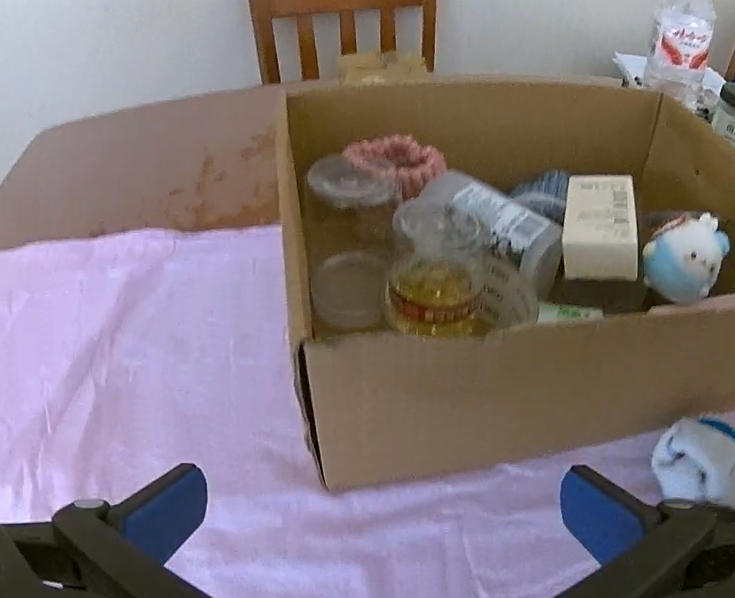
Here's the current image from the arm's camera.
Q1. Who's farther from the camera here, pixel (635, 565) or pixel (45, 368)?
A1. Pixel (45, 368) is the farther one.

Q2. How far away from the viewer does pixel (717, 254) sit in mm?
A2. That's 258 mm.

Q3. Estimate the camera's range to pixel (376, 495). Measure in mm.
A3. The depth is 243 mm.

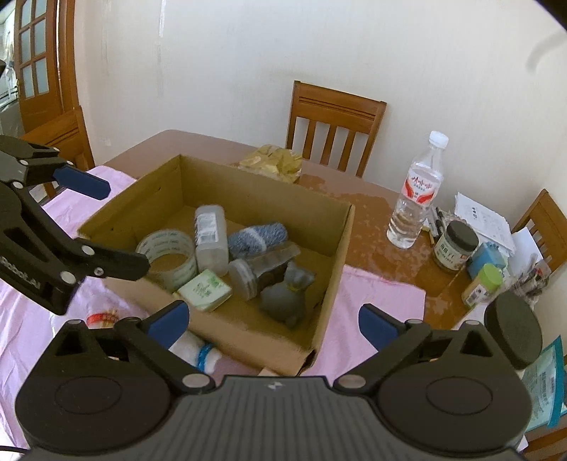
Q4. Who's farther from the camera here, pixel (170, 318) or pixel (160, 258)?
A4. Pixel (160, 258) is the farther one.

Q5. How far away from the viewer does pixel (217, 209) sit in mm?
A5. That's 365 mm.

Q6. Estimate the camera's range to pixel (184, 175). Measure in mm.
A6. The depth is 412 mm.

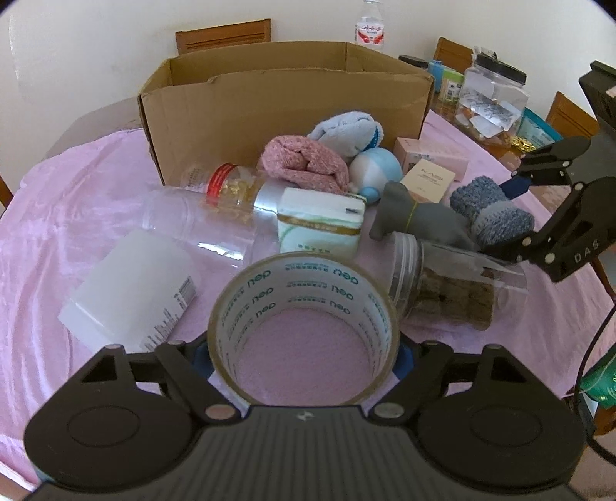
Q7. Who's farther from the camera here, pixel (303, 60) or pixel (103, 233)?
A7. Pixel (303, 60) is the farther one.

Q8. How far away from the viewer does pixel (504, 68) sit in mm?
A8. That's 277 mm.

Q9. Estimate the camera's range to pixel (523, 99). Measure in mm.
A9. The depth is 303 mm.

